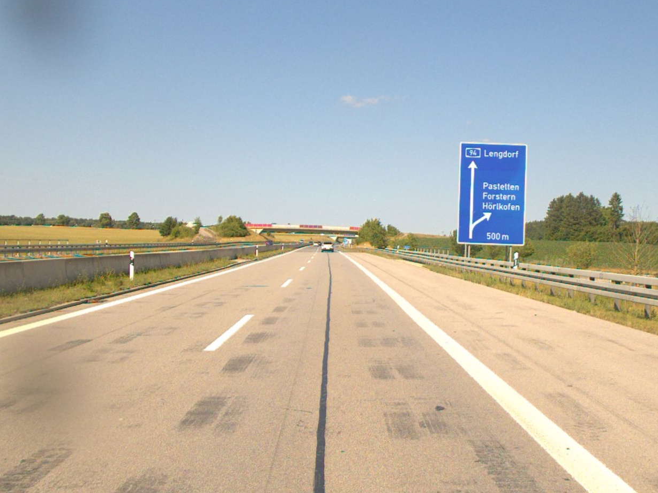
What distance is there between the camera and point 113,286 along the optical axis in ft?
91.5

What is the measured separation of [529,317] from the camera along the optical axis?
61.4 ft

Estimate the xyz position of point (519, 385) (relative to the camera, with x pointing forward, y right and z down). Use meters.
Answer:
(9.53, 2.11, 1.47)

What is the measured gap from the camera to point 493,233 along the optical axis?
49.7m

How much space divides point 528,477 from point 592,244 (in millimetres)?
75484

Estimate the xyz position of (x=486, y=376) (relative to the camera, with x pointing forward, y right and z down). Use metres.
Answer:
(10.58, 1.93, 1.52)

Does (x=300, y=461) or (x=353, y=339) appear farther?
(x=353, y=339)

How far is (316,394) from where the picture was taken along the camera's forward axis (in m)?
8.95

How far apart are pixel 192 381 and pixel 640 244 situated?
57.2 m

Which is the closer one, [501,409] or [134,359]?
[501,409]

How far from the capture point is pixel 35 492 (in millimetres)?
5445

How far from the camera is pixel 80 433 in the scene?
23.5 ft

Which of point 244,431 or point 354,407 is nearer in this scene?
point 244,431

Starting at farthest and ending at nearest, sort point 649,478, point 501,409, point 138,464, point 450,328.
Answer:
point 450,328
point 501,409
point 138,464
point 649,478

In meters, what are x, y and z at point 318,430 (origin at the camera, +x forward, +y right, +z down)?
(7.25, -0.09, 1.47)

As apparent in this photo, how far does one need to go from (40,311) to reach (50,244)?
171ft

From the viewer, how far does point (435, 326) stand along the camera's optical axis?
1681 cm

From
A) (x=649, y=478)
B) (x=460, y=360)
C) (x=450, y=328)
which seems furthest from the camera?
(x=450, y=328)

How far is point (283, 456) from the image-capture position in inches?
252

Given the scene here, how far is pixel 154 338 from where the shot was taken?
14052mm

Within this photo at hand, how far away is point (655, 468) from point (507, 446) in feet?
3.78

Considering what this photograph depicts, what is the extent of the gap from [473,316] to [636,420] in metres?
11.2

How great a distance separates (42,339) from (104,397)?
5.69 m
